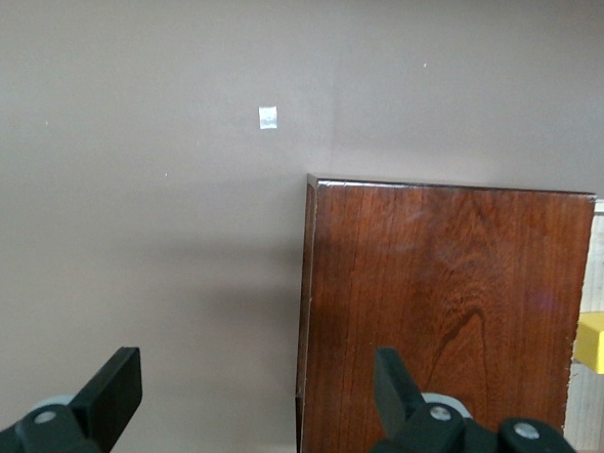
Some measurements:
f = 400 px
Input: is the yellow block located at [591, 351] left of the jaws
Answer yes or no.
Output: no
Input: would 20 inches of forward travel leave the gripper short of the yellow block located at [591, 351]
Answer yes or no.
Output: no
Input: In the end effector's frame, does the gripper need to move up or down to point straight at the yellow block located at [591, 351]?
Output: down
